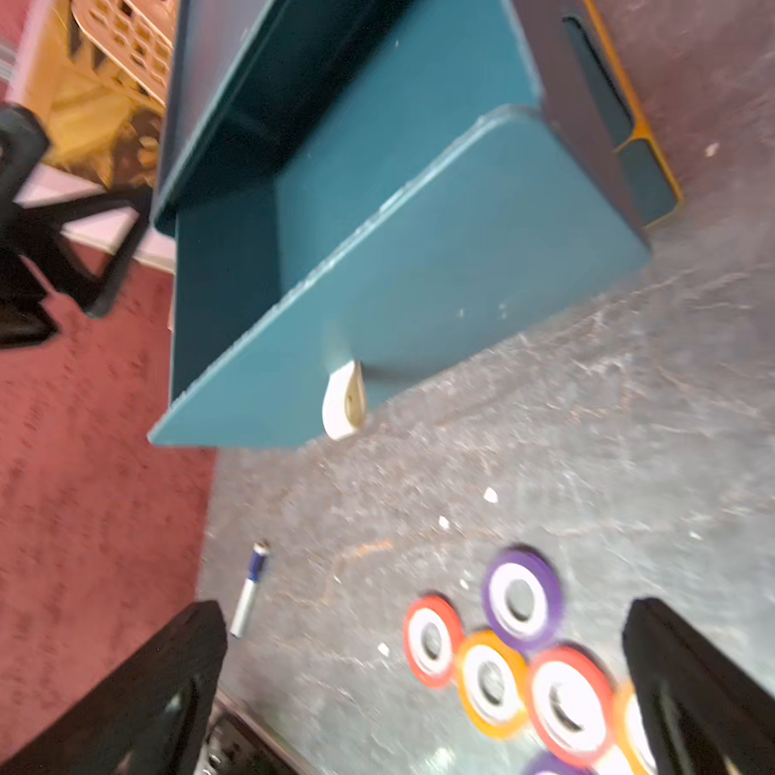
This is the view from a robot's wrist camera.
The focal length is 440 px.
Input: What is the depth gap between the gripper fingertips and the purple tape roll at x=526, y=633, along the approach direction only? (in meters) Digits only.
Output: 0.114
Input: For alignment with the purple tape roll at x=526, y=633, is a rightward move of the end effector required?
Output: Yes
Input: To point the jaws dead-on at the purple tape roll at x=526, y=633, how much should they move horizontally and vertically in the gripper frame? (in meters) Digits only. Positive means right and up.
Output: (0.066, -0.165)
